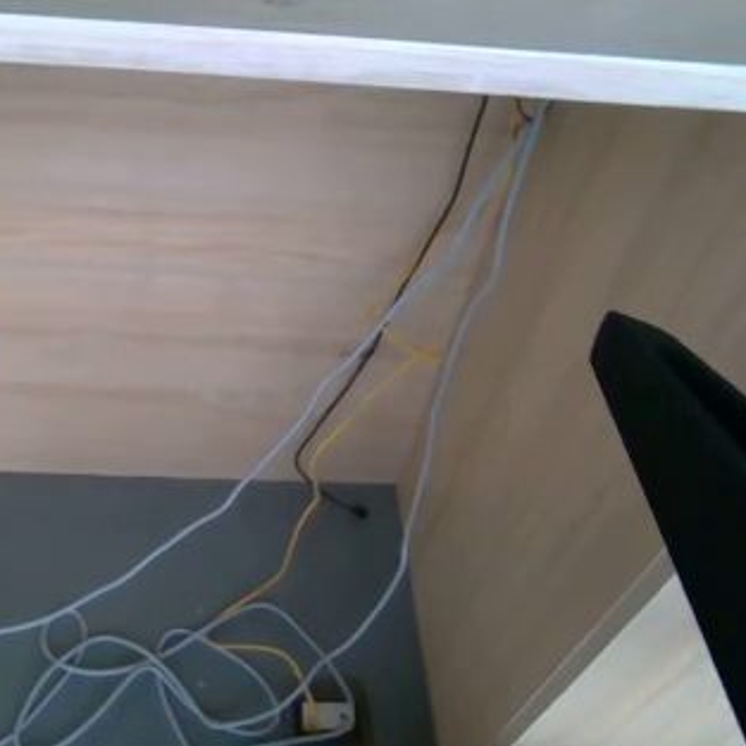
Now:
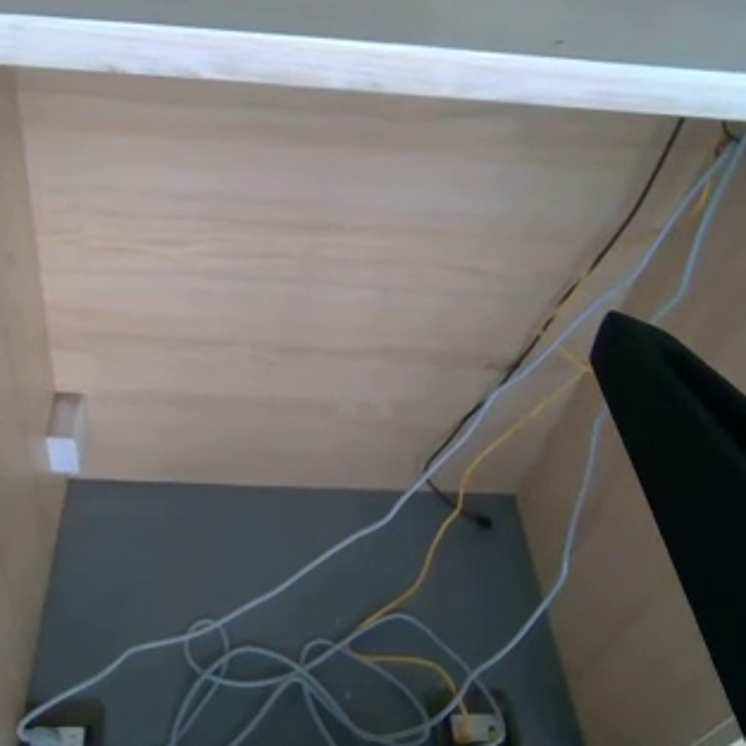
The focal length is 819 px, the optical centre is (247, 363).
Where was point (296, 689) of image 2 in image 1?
[148, 678]
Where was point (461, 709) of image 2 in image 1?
[307, 696]
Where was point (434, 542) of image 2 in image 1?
[308, 532]
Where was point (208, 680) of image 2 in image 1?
[60, 669]
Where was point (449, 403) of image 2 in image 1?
[312, 393]
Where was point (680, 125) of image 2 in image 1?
[484, 105]
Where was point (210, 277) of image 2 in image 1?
[48, 263]
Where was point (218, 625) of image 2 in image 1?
[71, 612]
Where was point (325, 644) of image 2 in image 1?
[183, 633]
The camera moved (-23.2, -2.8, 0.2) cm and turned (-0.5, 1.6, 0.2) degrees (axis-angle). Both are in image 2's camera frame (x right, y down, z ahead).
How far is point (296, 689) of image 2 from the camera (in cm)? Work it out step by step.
Same point in image 1: (148, 678)
Lens distortion: small
Without the rotation = (148, 678) rotated by (0.5, -1.6, -0.2) degrees = (126, 671)
Parallax in x = 126 − 296 = -170 px
Pixels from centre = 126 − 247 = -121 px
Depth = (focal length × move right − pixels from centre × move ahead) / parallax = (819 × (-23.2) − (-121) × 0.2) / (-170) = (-19000.8 − (-24.2)) / (-170) = -18976.6 / (-170) = 111.6 cm
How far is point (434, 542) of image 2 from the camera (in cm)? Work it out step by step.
Same point in image 1: (308, 532)
Lens distortion: small
Without the rotation = (308, 532) rotated by (0.5, -1.6, -0.2) degrees = (286, 524)
Parallax in x = 286 − 434 = -148 px
Pixels from centre = 286 − 247 = 39 px
Depth = (focal length × move right − pixels from centre × move ahead) / parallax = (819 × (-23.2) − 39 × 0.2) / (-148) = (-19000.8 − 7.8) / (-148) = -19008.6 / (-148) = 128.4 cm
